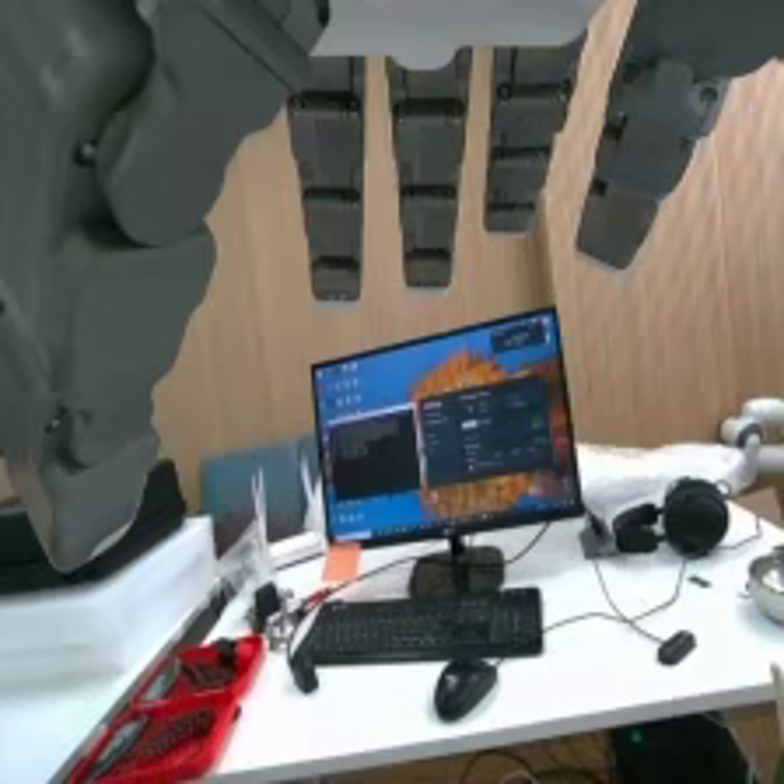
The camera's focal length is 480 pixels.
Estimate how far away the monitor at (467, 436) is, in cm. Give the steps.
Physical size ≈ 52.4 cm
Opposite edges: (325, 455), (567, 424)
Apparent size = √((567 - 325)² + (455 - 424)²) = 244 px
Depth = focal length × physical size / apparent size = 480 × 52.4 / 244 = 103.1 cm
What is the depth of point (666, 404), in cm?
244.2
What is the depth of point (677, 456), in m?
1.070
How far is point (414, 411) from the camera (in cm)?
104.5
